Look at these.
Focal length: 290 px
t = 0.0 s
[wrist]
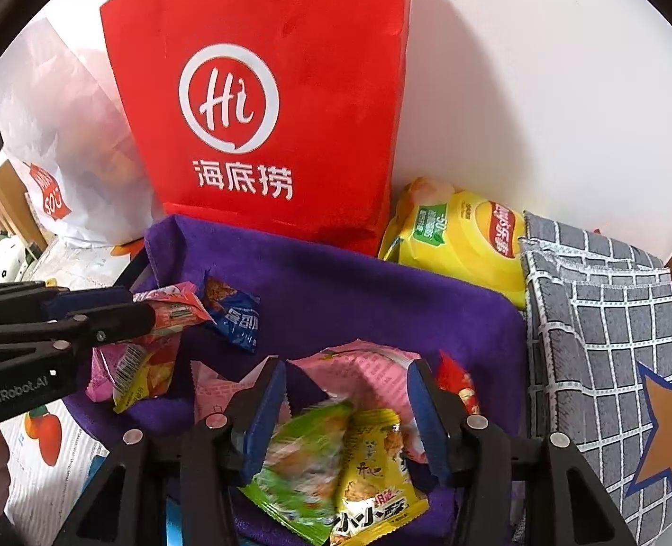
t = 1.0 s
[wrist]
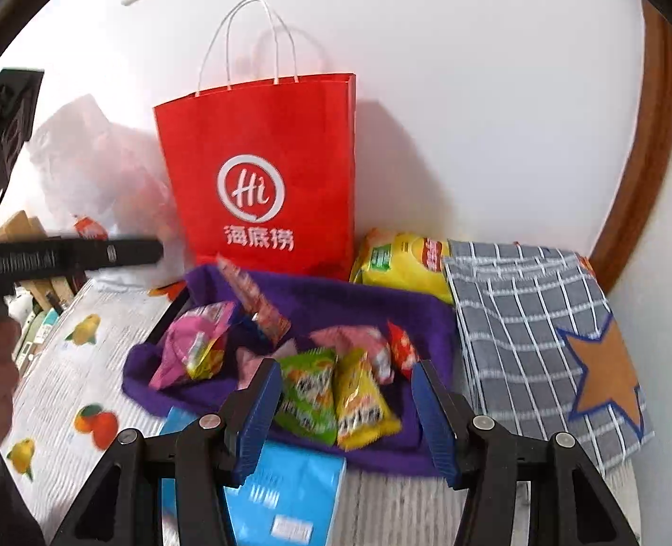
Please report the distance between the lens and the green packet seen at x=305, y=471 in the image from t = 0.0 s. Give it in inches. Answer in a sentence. The depth of the green packet seen at x=305, y=471 in the image from t = 0.0 s is 4.5 inches.
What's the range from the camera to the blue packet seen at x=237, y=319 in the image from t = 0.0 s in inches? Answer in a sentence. The depth at the blue packet seen at x=237, y=319 in the image from t = 0.0 s is 8.0 inches.
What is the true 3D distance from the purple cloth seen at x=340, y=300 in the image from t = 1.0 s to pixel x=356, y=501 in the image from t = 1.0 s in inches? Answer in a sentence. The vector from the purple cloth seen at x=340, y=300 in the image from t = 1.0 s to pixel x=356, y=501 in the image from t = 1.0 s has a length of 9.3 inches.
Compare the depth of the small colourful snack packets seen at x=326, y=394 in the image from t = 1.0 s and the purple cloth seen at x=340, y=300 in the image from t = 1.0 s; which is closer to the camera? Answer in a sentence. Of the two, the small colourful snack packets seen at x=326, y=394 in the image from t = 1.0 s and the purple cloth seen at x=340, y=300 in the image from t = 1.0 s, the one nearest the camera is the small colourful snack packets.
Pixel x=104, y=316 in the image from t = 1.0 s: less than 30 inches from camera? yes
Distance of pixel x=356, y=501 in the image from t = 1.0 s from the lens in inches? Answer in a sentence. The camera sees pixel x=356, y=501 in the image from t = 1.0 s at a depth of 7.6 inches.
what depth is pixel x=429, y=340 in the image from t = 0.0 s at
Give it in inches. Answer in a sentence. Pixel x=429, y=340 in the image from t = 0.0 s is at a depth of 8.3 inches.
